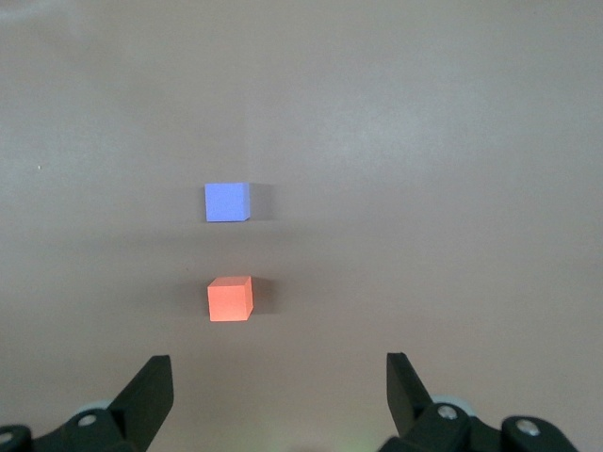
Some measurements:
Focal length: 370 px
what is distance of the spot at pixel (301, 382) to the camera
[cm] 67.8 centimetres
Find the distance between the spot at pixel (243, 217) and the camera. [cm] 57.5 centimetres
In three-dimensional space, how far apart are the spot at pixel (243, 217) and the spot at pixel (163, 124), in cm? 21.9 centimetres
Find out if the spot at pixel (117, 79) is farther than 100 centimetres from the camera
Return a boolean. false
